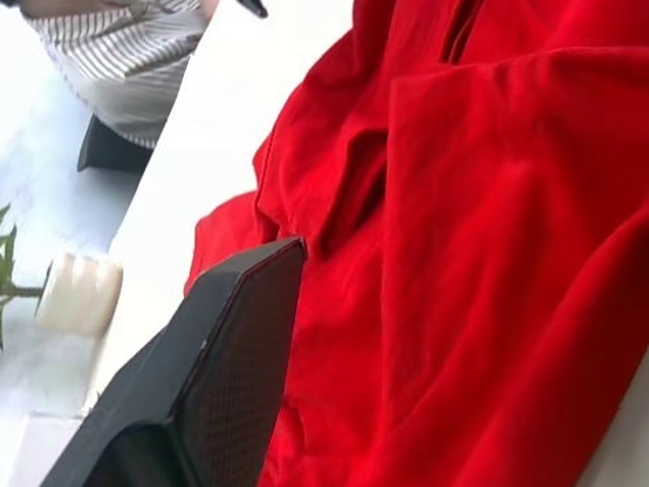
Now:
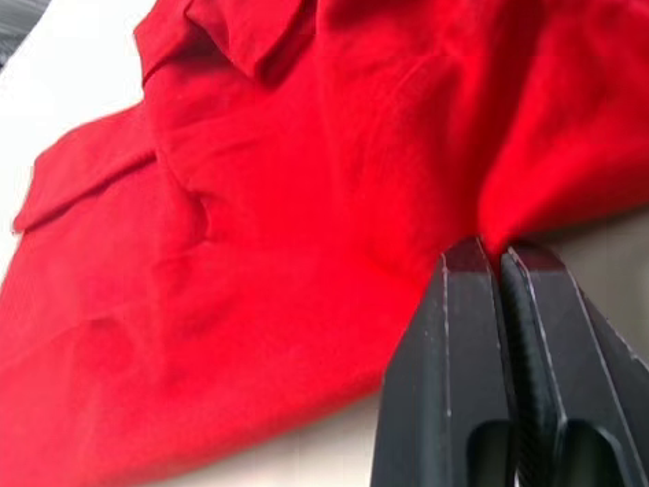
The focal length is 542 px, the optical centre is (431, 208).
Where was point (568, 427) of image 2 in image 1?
on the gripper
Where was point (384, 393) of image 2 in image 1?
on the gripper
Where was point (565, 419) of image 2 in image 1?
on the gripper
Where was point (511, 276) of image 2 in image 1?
on the gripper
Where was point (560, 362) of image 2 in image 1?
on the gripper
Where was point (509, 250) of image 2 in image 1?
on the gripper
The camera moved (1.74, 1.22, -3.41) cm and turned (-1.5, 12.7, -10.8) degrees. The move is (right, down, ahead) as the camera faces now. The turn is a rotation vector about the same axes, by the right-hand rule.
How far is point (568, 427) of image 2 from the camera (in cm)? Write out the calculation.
Match in image 1: it moves with the camera, so can't triangulate
Depth by eye ≈ 5.7 cm
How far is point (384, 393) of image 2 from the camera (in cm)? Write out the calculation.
Match in image 1: it moves with the camera, so can't triangulate
Depth by eye ≈ 6.7 cm
